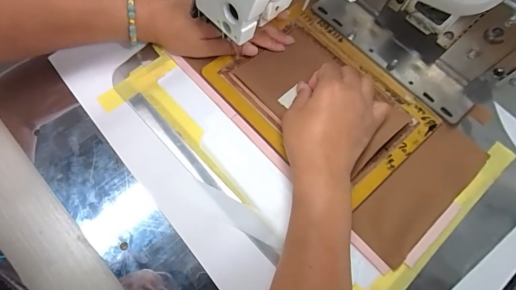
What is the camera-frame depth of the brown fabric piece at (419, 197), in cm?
32.8
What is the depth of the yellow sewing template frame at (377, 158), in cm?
35.8
